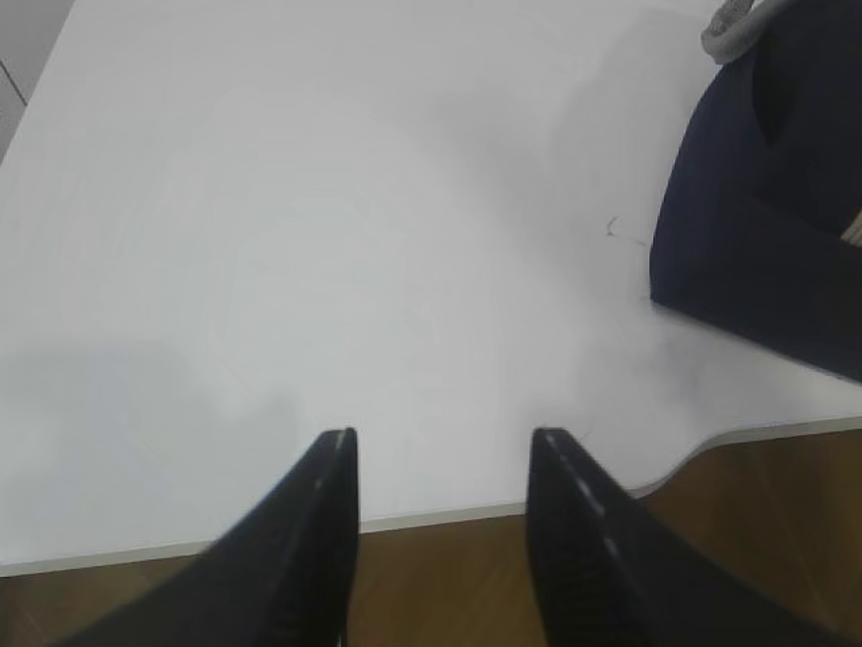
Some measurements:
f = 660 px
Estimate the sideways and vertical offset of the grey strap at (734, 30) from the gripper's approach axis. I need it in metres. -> 0.161 metres right; 0.080 metres up.
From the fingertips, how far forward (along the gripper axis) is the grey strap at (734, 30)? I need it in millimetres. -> 292 millimetres.
